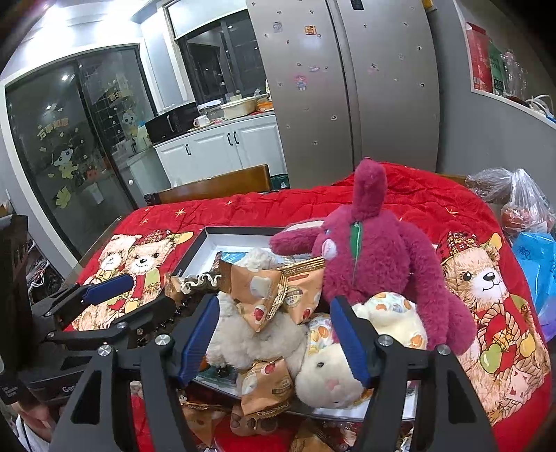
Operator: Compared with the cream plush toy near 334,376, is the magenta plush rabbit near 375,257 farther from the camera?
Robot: yep
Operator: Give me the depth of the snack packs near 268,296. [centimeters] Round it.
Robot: approximately 15 cm
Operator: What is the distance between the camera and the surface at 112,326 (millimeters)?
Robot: approximately 96 mm
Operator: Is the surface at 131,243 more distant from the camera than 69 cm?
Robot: nope
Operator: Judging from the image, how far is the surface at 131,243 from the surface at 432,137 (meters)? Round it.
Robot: approximately 1.35 m
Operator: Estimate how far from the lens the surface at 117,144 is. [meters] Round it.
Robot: approximately 1.41 m
